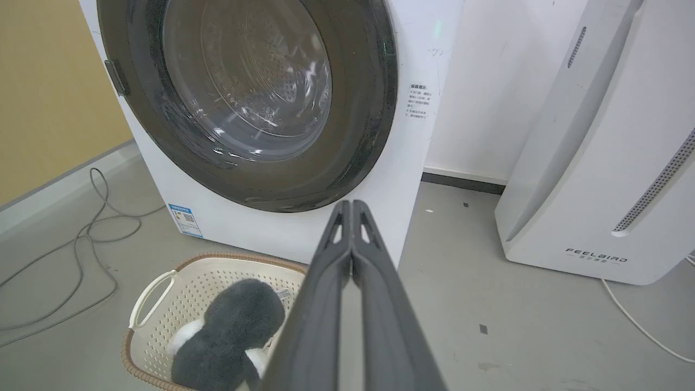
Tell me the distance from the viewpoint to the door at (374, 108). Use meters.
~0.359 meters
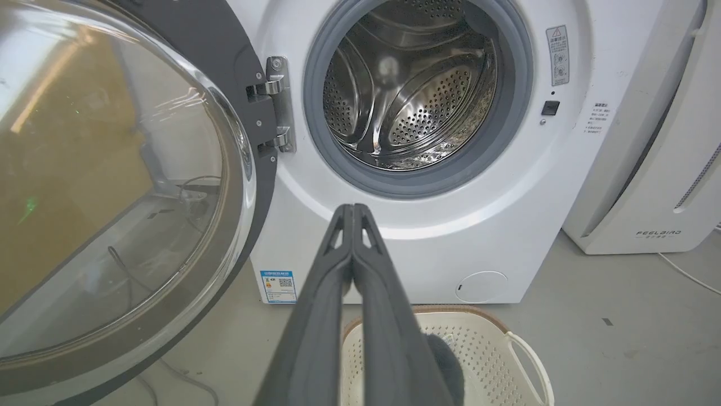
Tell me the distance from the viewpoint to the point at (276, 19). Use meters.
~0.351 meters
